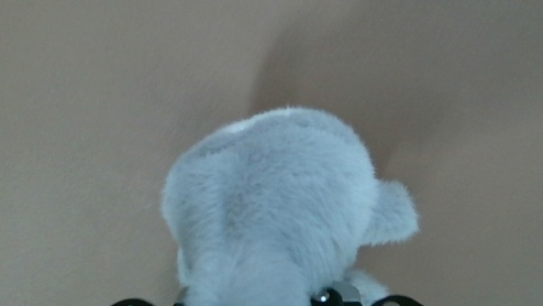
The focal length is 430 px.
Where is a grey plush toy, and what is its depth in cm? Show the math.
Pixel: (274, 201)
Edge pixels: (184, 298), (370, 160)
Span in pixels = √((370 - 184)² + (298 - 160)²) = 232 px
Actual span ≈ 7.1 cm
Depth = focal length · actual span / span in pixels = 430 · 7.1 / 232 = 13.2 cm
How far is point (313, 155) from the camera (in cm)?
13.3
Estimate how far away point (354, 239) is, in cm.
13.1
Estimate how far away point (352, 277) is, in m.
0.15
